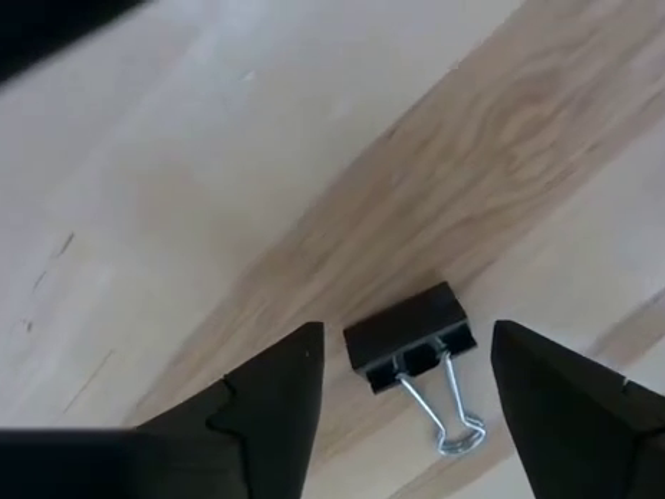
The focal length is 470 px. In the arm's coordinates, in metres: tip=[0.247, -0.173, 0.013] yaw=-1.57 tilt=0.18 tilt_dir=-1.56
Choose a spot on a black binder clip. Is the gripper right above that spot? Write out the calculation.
Black binder clip: at (411, 345)
Spot straight below the gripper: (397, 315)
Offset right in the picture ≈ 0.003 m
Offset up in the picture ≈ -0.006 m
Picture right, in the arm's axes = (cos(yaw), sin(yaw)) = (cos(-1.57), sin(-1.57)) = (0.001, -1.000)
Picture up, in the arm's axes = (-sin(yaw), cos(yaw)) = (1.000, 0.001)
Move = offset right × picture right + offset up × picture up = 0.003 × (0.001, -1.000) + (-0.006) × (1.000, 0.001) = (-0.006, -0.003) m
New position = tip + move = (0.247, -0.173) + (-0.006, -0.003) = (0.241, -0.176) m
Distance to move = √((-0.006)² + (-0.003)²) = 0.007 m
Lined up (within 0.02 m)? 0.007 < 0.02, so yes
